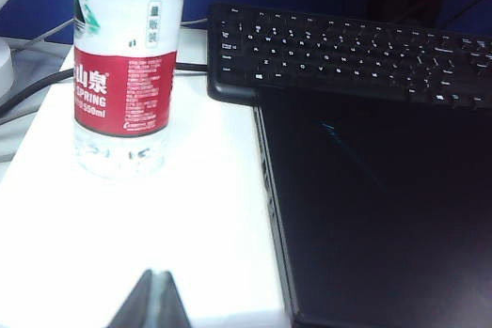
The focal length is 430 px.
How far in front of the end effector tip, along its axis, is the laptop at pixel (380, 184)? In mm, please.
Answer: 164
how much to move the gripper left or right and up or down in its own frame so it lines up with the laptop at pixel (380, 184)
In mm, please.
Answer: right: 131, down: 109
